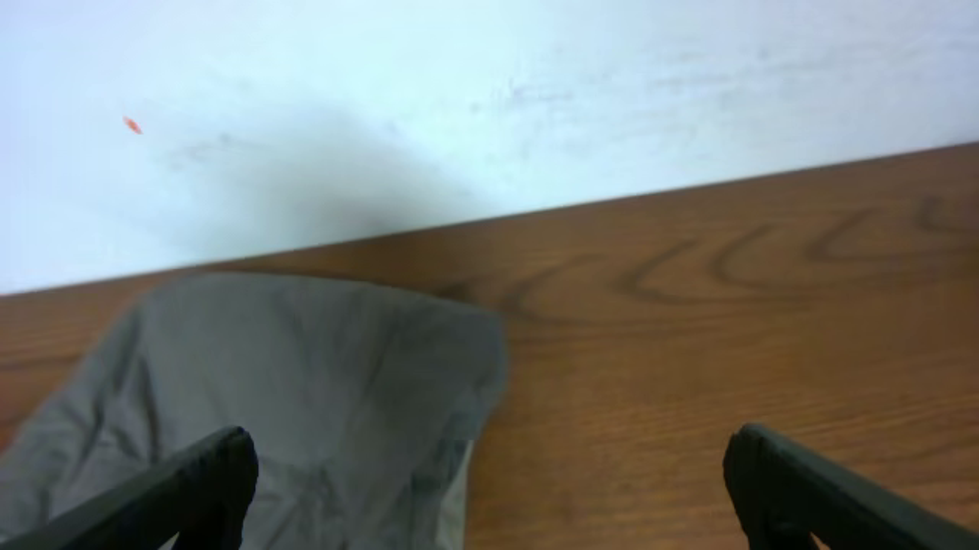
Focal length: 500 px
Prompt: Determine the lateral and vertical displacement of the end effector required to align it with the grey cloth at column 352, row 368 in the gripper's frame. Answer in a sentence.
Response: You'd move 9.9 cm to the left and 14.1 cm down.

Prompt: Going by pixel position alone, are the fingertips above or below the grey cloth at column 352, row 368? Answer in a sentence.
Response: The fingertips appear below the grey cloth at column 352, row 368 in the image.

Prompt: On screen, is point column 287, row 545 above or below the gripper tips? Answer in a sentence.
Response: Point column 287, row 545 appears below the gripper tips in the picture.

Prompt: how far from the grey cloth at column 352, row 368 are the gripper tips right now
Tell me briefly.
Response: 27.4 cm in a straight line.

